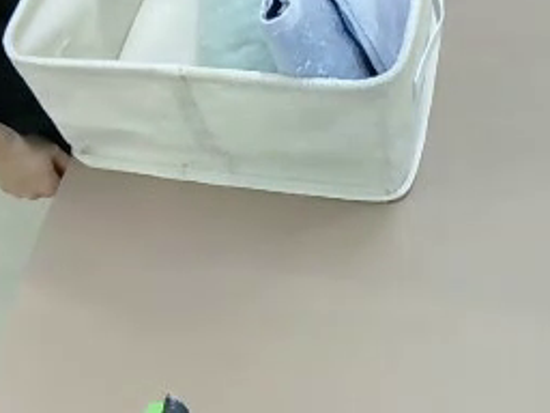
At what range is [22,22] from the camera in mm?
532

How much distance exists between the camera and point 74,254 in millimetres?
593

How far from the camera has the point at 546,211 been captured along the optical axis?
1.774ft

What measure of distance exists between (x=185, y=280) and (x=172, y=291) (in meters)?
0.01

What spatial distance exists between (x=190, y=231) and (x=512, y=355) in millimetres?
252

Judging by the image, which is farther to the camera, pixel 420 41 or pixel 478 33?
pixel 478 33

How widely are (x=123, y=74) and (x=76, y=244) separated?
0.16 m

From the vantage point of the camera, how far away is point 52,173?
2.866 ft

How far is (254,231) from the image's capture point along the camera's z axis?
57.6 centimetres

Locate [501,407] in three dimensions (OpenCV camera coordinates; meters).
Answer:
(0.147, 0.133, 0.485)

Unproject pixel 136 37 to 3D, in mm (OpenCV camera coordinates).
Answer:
(-125, -149, 677)

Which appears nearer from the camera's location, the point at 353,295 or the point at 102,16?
the point at 353,295

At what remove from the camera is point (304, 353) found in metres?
0.53

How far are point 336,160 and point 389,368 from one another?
0.15 metres

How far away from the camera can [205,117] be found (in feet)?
1.70

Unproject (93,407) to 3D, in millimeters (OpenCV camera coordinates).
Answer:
(-130, 143, 534)

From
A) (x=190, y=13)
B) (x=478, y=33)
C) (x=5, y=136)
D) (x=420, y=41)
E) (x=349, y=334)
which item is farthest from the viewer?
(x=5, y=136)

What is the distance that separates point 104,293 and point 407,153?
9.67 inches

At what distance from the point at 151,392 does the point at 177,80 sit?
0.22 m

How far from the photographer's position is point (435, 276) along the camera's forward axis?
0.54 meters

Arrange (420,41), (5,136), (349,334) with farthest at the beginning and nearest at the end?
1. (5,136)
2. (349,334)
3. (420,41)

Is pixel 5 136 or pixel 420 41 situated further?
pixel 5 136

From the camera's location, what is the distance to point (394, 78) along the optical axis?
451 mm
